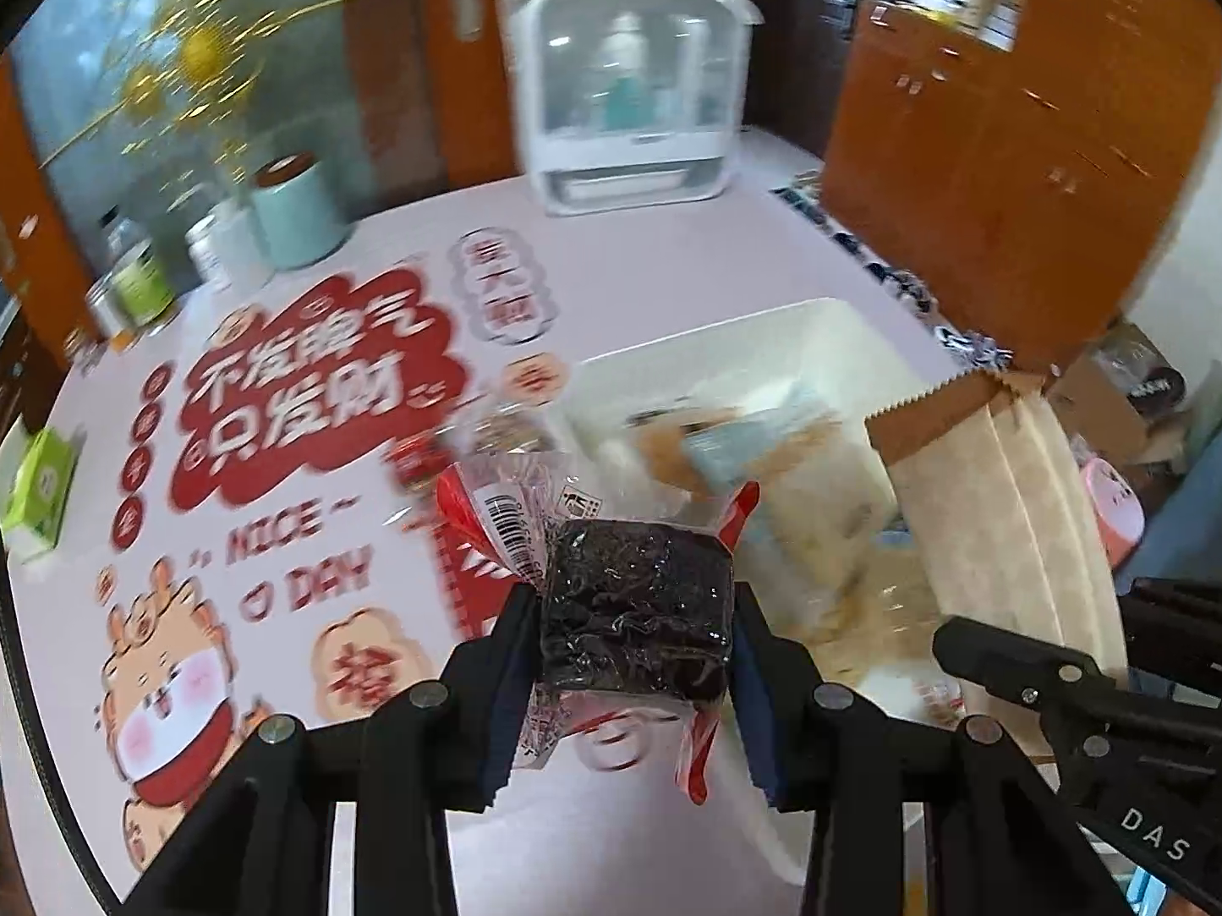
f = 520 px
Question: What width must the gripper clear to close on the small sweet at 637,605? [cm]
Answer: 3.9

Question: Say which is nearer to the lens: the small sweet at 637,605 or the white appliance.
Answer: small sweet

